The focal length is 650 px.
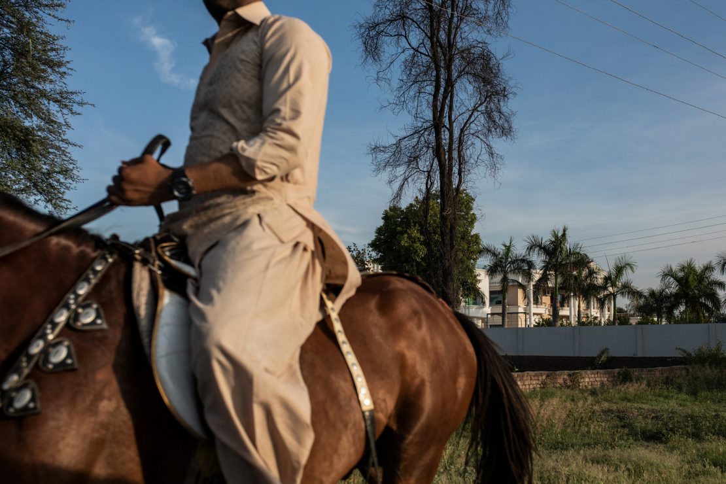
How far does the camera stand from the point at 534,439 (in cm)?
354

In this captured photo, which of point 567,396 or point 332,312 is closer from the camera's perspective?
point 332,312

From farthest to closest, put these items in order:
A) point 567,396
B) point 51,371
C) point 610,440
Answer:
point 567,396
point 610,440
point 51,371

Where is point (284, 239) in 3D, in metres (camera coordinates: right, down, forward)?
(-0.29, -0.01, 2.40)

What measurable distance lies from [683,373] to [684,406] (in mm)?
5618

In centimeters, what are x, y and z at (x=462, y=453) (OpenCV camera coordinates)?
(113, 239, 736)

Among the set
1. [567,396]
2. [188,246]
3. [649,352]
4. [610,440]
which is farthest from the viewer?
[649,352]

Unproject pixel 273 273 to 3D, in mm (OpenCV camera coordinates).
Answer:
(-318, 113, 2318)

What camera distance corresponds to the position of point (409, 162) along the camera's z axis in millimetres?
14445

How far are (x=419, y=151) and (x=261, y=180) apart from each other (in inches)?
480

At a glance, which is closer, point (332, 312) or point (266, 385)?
point (266, 385)

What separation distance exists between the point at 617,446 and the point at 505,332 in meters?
26.7

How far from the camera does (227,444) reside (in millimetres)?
2119

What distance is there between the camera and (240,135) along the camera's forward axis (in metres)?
2.50

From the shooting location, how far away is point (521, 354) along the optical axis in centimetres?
3419

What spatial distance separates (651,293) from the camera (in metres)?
41.8

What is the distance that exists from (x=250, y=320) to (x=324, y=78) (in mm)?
956

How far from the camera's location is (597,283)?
4588 centimetres

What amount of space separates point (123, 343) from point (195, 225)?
1.67 ft

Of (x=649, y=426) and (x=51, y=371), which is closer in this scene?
(x=51, y=371)

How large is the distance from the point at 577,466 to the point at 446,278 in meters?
7.73

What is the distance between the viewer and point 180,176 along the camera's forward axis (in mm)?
2271

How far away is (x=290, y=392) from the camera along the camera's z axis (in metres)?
2.21
